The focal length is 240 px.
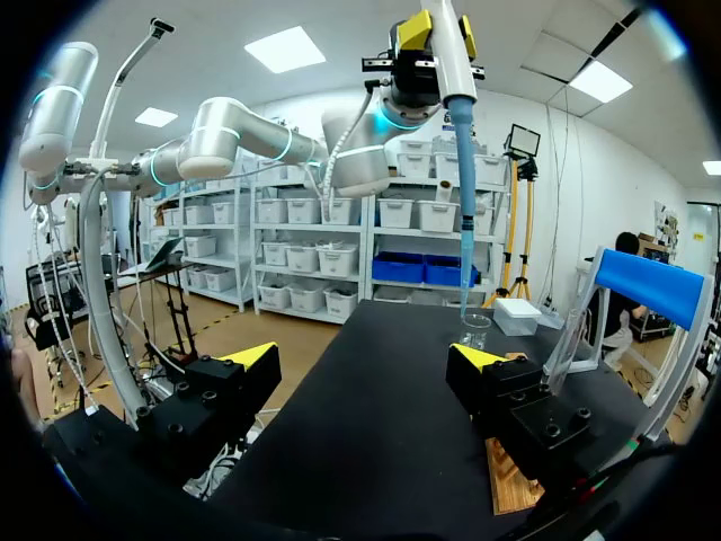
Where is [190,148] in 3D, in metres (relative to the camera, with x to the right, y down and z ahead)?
(-0.368, -0.242, 0.356)

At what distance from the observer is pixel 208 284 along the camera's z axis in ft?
8.451

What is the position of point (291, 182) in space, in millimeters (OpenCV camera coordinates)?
(-681, -746, 2024)

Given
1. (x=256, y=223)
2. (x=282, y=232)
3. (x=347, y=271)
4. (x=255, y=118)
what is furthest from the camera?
(x=282, y=232)

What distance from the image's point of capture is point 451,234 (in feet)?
5.856

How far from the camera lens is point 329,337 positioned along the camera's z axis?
6.629 ft

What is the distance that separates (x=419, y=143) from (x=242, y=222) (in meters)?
1.995

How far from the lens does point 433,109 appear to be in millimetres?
289

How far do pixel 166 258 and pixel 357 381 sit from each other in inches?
59.30

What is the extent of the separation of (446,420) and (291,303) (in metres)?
2.228

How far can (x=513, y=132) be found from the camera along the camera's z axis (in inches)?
50.40

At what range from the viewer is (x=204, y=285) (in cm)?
262.3

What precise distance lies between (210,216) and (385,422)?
3.180 m

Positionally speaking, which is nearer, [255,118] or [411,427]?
[411,427]

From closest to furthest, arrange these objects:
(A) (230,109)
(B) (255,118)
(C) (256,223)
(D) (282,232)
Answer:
(A) (230,109)
(B) (255,118)
(C) (256,223)
(D) (282,232)

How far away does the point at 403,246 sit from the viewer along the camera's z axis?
2440mm

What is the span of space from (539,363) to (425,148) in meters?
1.865

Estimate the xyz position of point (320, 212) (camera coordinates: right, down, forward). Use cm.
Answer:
(-41.9, -47.4, 216.1)

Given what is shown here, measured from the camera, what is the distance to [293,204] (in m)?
2.086

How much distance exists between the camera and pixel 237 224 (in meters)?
2.169

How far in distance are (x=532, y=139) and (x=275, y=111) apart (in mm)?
2903

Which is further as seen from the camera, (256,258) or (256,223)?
(256,258)

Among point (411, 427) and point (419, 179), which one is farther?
point (419, 179)
